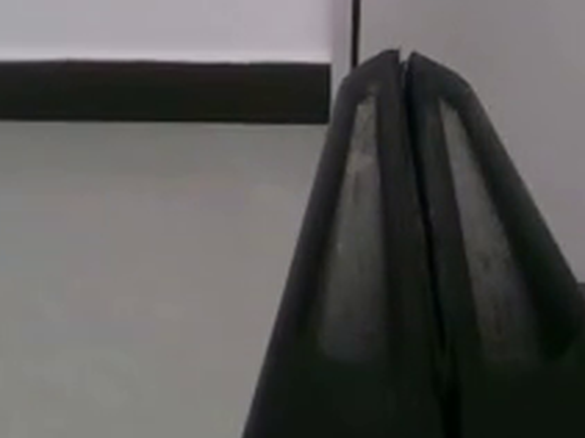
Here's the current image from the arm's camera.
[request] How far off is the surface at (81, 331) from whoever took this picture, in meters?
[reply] The camera is 0.607m from the surface at (81, 331).
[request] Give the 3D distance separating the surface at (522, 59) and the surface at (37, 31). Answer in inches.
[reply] Around 15.9in.
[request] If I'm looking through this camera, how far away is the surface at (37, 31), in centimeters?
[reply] It's 64.6cm away.
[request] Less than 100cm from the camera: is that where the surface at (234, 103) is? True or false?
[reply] True.
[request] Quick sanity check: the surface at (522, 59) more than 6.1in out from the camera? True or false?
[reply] True.
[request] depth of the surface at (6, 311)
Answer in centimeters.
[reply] Looks like 61.7cm.
